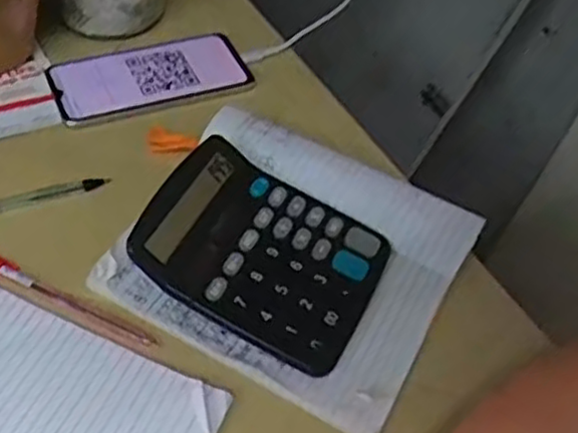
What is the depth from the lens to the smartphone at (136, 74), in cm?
58.5
